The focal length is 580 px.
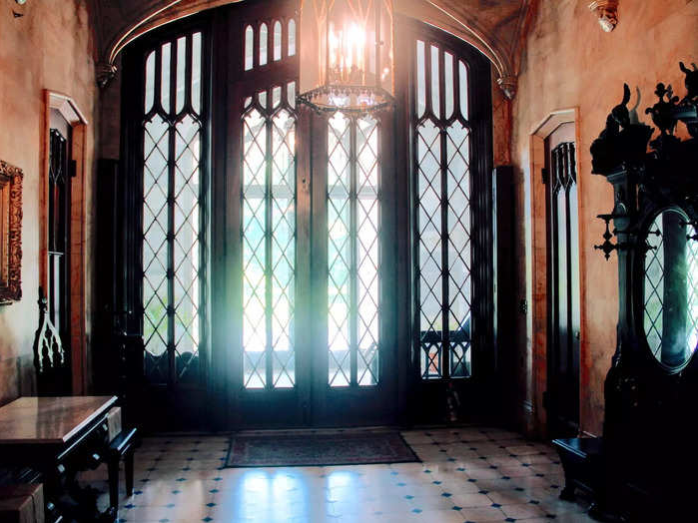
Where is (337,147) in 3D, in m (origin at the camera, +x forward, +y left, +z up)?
(6.25, 0.13, 1.24)

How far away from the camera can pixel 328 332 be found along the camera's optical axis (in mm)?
6112

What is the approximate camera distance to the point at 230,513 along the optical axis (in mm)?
3820

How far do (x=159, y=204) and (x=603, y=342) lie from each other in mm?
4382

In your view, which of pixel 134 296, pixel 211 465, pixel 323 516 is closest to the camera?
pixel 323 516

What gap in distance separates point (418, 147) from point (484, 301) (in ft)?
6.02

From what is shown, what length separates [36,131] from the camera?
413 centimetres

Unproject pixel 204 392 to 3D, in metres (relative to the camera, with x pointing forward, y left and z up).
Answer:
(5.92, 1.49, -1.35)

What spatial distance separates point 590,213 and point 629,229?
104cm

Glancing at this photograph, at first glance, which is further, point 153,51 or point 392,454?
point 153,51

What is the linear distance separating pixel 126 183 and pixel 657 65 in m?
4.79

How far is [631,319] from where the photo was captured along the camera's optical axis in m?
3.67

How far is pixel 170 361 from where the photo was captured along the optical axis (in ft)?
19.4

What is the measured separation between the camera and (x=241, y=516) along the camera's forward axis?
3773 mm

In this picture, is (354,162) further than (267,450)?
Yes

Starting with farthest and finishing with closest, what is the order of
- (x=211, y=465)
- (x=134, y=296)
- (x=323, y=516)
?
(x=134, y=296), (x=211, y=465), (x=323, y=516)

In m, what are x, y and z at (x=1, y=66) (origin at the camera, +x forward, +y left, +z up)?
(3.57, 2.15, 1.21)

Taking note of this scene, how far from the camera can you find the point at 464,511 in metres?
3.83

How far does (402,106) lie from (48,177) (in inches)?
141

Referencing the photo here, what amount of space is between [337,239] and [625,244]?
10.4ft

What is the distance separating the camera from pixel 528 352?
18.8 feet

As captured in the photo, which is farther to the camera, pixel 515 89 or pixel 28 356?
pixel 515 89

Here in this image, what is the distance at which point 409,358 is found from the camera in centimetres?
612
